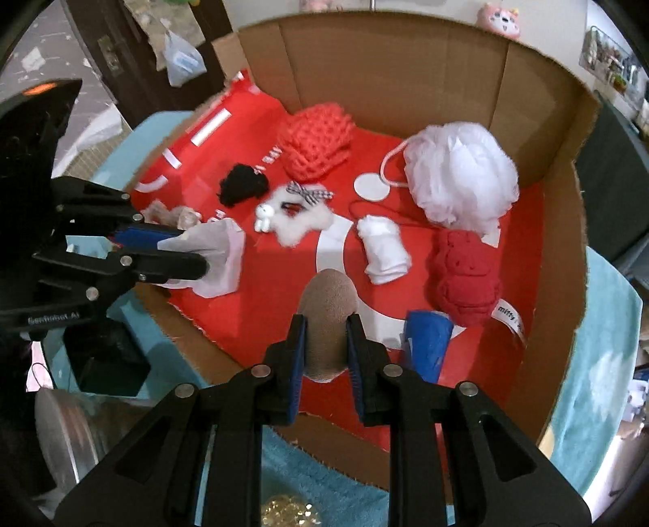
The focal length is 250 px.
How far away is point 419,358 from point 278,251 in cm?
12.7

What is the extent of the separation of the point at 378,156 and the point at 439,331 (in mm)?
170

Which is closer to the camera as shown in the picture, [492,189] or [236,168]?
[492,189]

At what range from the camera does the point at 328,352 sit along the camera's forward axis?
0.363 feet

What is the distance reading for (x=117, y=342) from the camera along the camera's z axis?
0.154 metres

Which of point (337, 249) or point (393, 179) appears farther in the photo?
point (393, 179)

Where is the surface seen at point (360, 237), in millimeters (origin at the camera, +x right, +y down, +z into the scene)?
(29, -16, 187)

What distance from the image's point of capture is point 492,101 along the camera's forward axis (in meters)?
0.137

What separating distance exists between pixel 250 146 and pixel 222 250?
0.569ft

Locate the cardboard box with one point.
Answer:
[560, 251]

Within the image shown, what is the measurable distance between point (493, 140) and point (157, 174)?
30.8 cm

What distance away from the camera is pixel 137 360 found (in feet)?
0.521

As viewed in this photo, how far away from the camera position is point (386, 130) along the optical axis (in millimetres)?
232

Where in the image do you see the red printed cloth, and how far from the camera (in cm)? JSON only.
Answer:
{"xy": [268, 284], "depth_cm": 18.1}

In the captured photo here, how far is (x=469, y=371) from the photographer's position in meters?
0.131

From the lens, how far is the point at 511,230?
168mm

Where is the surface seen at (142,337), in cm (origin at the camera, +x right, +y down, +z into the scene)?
(-16.8, 7.4, 18.2)

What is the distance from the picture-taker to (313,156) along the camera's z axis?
19.0cm

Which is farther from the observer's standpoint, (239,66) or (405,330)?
(239,66)
